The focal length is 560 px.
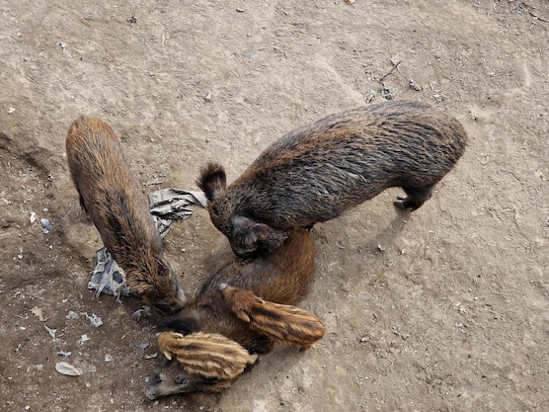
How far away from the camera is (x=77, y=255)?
5.95m

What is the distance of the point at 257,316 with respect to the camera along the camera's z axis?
16.8ft

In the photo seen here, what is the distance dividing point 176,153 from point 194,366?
8.96ft

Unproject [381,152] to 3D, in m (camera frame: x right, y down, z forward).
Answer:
(1.05, -0.52, 5.49)

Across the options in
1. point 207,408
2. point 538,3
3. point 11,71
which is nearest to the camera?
point 207,408

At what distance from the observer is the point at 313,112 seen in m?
7.21

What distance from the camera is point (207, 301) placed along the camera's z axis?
18.1ft

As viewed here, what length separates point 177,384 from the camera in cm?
525

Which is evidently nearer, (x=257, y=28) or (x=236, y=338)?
(x=236, y=338)

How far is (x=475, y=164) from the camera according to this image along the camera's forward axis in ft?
22.6

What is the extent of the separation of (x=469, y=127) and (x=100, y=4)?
209 inches

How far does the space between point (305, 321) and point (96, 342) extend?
7.02 feet

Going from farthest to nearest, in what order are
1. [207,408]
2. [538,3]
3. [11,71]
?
[538,3], [11,71], [207,408]

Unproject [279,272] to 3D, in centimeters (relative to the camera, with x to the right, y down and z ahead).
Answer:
(5, 67, 563)

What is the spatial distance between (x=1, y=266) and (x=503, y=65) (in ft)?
22.4

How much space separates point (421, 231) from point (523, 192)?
1423 millimetres

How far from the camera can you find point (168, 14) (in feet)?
25.8

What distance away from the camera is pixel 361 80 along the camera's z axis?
753cm

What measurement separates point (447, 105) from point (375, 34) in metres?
1.51

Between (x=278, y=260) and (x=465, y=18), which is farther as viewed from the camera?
(x=465, y=18)

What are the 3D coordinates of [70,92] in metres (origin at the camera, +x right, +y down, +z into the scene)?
(-2.58, -1.44, 6.99)

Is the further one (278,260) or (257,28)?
(257,28)

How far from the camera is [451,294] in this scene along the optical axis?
6046 millimetres
